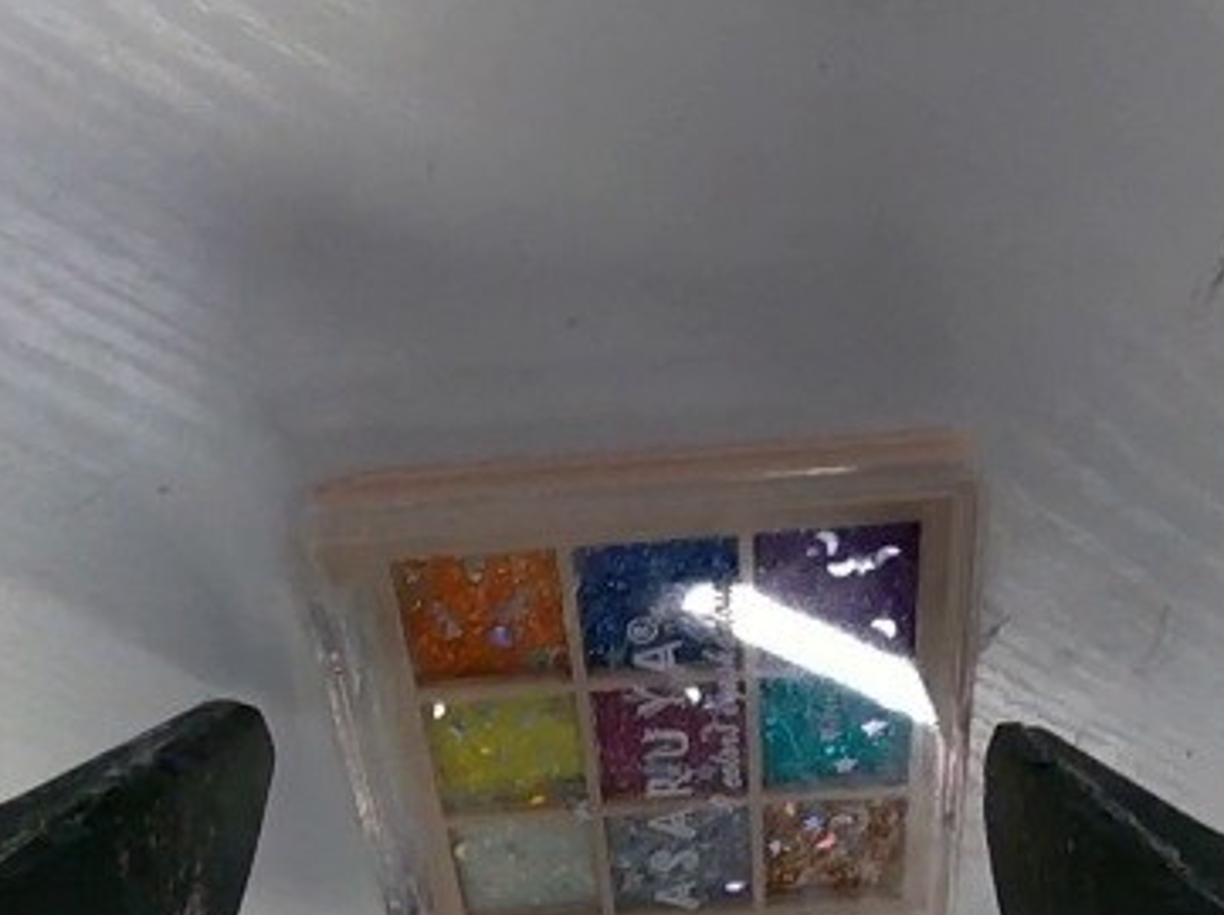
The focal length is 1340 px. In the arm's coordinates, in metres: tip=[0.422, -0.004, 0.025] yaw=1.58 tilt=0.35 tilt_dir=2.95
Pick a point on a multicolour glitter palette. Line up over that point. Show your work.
Multicolour glitter palette: at (652, 693)
Spot straight below the gripper: (615, 700)
Gap right in the picture ≈ 0.004 m
Gap up in the picture ≈ 0.001 m
Picture right, in the arm's axes = (cos(yaw), sin(yaw)) = (cos(1.58), sin(1.58)) = (-0.009, 1.000)
Picture up, in the arm's axes = (-sin(yaw), cos(yaw)) = (-1.000, -0.009)
Move = gap right * picture right + gap up * picture up = 0.004 * (-0.009, 1.000) + 0.001 * (-1.000, -0.009) = (-0.001, 0.004) m
New position = tip + move = (0.422, -0.004) + (-0.001, 0.004) = (0.421, 0.000) m
Distance to move = sqrt((-0.001)^2 + 0.004^2) = 0.004 m
Lined up before the move (within 0.02 m)? 0.004 < 0.02, so yes
